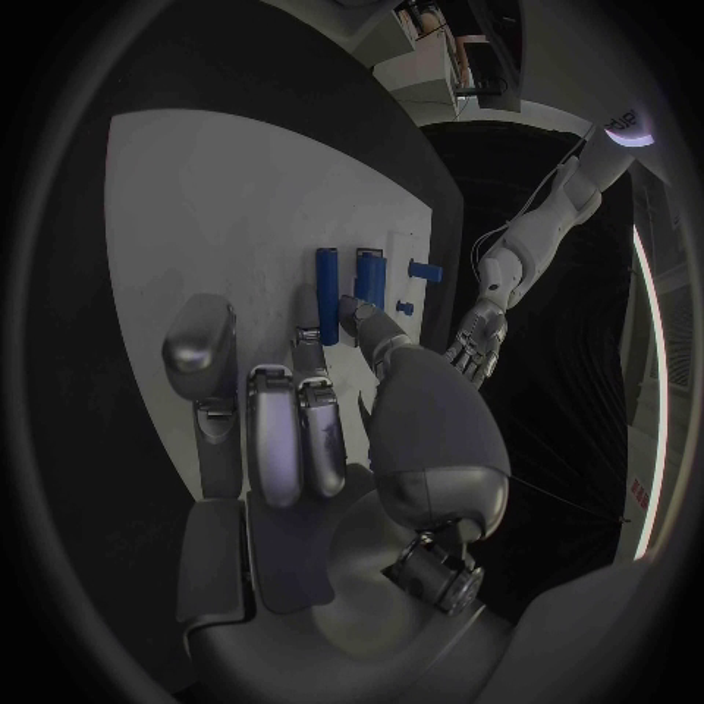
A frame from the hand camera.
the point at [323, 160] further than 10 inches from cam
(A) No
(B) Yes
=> A
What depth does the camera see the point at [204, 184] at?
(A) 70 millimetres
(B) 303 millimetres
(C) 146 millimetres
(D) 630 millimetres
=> A
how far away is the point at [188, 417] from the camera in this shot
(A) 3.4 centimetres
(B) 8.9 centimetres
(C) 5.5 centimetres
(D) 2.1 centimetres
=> B
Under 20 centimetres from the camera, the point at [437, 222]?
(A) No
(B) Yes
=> A
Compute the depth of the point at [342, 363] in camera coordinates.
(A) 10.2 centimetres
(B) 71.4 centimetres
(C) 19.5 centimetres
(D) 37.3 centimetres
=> C
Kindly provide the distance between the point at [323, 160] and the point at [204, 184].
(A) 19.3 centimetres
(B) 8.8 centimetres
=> B
